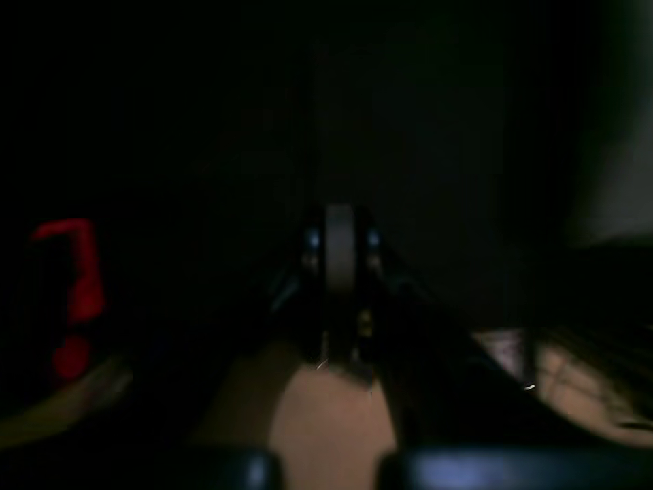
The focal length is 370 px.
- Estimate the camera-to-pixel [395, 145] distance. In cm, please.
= 18.3
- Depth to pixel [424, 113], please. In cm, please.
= 18.0
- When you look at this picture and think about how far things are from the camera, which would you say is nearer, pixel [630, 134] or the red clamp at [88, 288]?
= pixel [630, 134]
